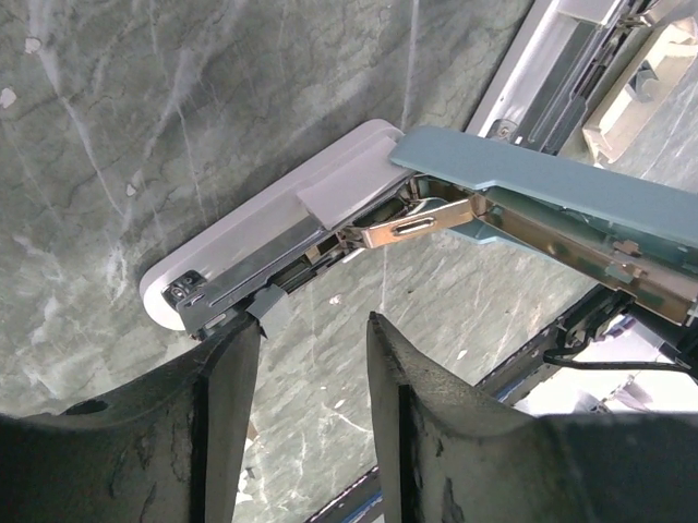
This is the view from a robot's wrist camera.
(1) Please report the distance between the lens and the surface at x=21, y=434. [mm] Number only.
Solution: 38
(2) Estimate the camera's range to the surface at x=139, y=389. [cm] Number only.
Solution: 8.3
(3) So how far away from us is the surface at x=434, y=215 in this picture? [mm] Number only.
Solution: 145
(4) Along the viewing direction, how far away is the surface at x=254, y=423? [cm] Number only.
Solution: 24.6
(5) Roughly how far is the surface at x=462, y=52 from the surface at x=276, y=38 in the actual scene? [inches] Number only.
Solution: 3.0
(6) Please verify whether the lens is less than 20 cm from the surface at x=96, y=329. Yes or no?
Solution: Yes.
